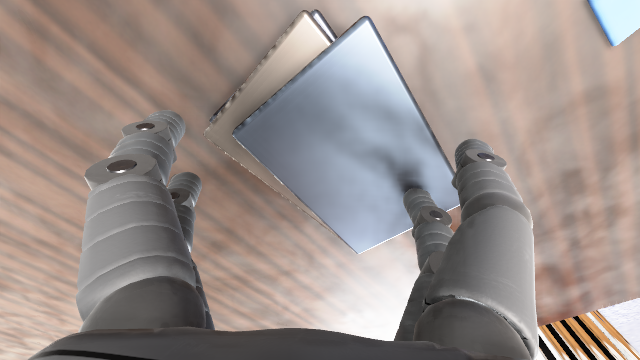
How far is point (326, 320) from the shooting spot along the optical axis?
0.990 ft

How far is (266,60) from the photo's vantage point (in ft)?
0.391

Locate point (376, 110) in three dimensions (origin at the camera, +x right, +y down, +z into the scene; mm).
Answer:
(29, -36, 123)

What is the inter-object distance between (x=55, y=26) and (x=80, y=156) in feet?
0.278

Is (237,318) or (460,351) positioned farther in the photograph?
(237,318)

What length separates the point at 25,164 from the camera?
6.91 inches

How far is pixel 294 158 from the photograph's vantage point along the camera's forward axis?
13.8 centimetres

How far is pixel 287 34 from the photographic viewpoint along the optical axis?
11.3cm

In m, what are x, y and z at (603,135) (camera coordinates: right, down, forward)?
(0.193, -0.030, 0.162)

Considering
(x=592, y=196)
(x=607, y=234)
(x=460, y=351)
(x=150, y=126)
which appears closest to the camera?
(x=460, y=351)

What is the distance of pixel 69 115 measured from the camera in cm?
15.5

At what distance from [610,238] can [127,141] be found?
368mm

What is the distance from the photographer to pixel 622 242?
0.221 m

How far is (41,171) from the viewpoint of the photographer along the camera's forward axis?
0.179 metres

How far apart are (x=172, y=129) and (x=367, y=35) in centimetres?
9.8

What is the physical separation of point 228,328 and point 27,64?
321mm

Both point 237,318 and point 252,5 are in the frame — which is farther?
point 237,318

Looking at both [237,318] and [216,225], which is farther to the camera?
[237,318]

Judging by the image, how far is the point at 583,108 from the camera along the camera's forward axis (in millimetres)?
152

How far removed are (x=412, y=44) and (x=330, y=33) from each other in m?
0.047

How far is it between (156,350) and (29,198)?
10.60 inches

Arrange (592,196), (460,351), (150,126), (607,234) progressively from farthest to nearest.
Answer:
(607,234)
(592,196)
(150,126)
(460,351)

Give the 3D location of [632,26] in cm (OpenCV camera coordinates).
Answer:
(16.4, -8.1, 12.5)
